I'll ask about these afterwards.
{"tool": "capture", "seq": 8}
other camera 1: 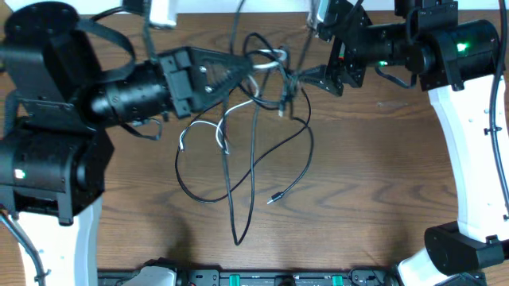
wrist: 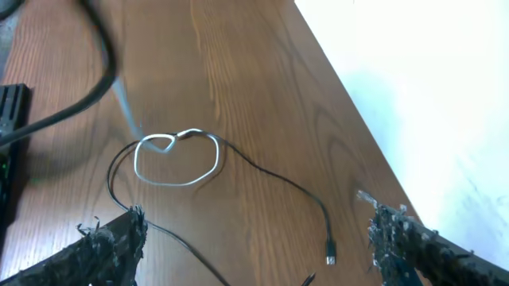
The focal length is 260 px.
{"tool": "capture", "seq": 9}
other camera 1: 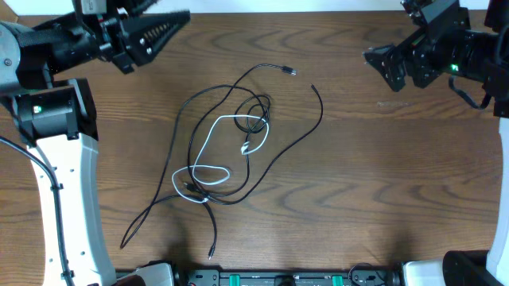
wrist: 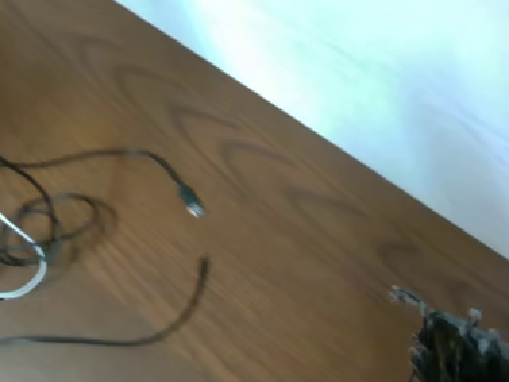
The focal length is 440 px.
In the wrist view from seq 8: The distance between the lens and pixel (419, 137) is 49cm.
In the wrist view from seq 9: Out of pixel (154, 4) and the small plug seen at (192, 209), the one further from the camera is pixel (154, 4).
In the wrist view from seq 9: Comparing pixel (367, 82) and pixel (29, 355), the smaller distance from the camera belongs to pixel (29, 355).
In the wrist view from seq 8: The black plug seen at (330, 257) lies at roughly 46cm from the camera.
